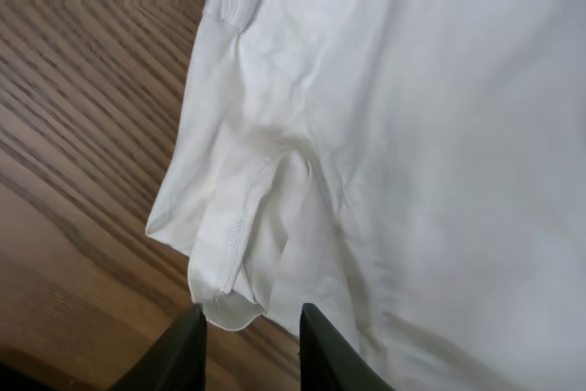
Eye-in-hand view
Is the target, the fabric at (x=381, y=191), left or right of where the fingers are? right
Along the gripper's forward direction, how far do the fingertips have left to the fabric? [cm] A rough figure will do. 9 cm
